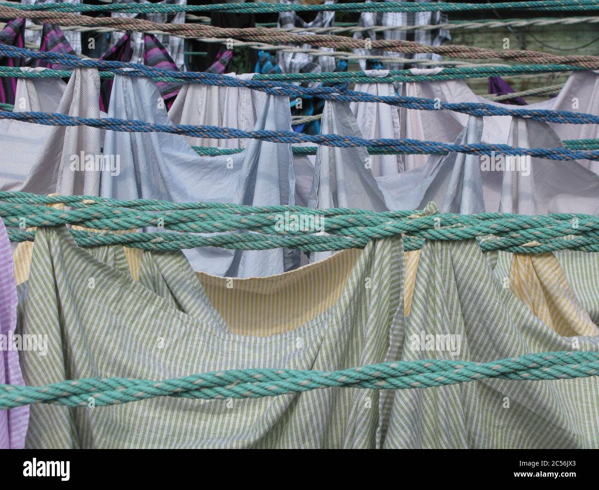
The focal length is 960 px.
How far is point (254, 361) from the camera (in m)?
1.444
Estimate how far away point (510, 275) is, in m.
1.527
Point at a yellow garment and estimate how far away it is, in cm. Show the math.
Position in the image: (279, 295)
Opposite edges: (216, 310), (347, 278)
Size in the image = √((347 - 216)² + (310 - 278)²) = 135 px
True size ≈ 22.0 cm
Distance = focal length × true size / size in the image = 960 × 22.0 / 135 = 156.4 cm
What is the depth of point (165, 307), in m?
1.448
